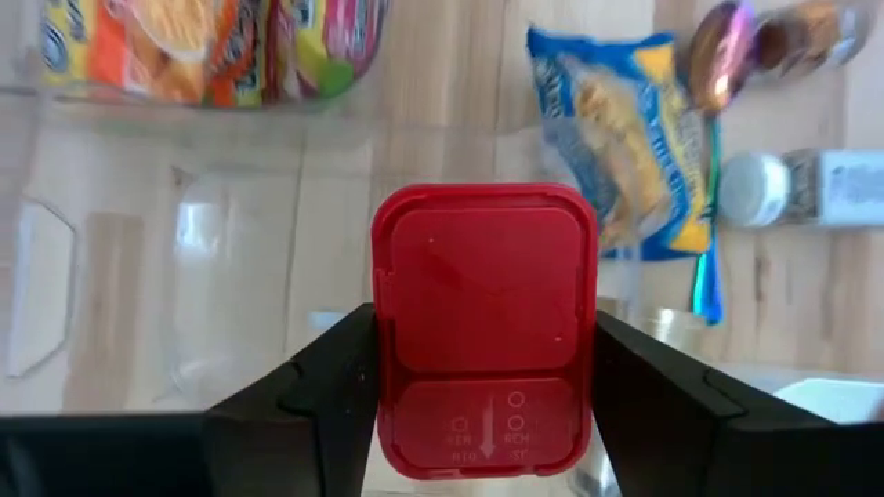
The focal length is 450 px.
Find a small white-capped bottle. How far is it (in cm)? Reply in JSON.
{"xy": [793, 189], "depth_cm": 25.2}
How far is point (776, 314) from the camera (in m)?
0.290
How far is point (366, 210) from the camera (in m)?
0.285
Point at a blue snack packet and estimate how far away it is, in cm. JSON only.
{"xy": [638, 138], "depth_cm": 23.0}
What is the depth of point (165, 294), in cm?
27.9
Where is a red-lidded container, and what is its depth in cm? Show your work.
Position in the image: (482, 332)
Edge pixels: (379, 332), (594, 332)
Apparent span = 594 - 379 = 215 px
Physical span ~ 4.4 cm
Depth = focal length * physical span / apparent span = 450 * 4.4 / 215 = 9.2 cm
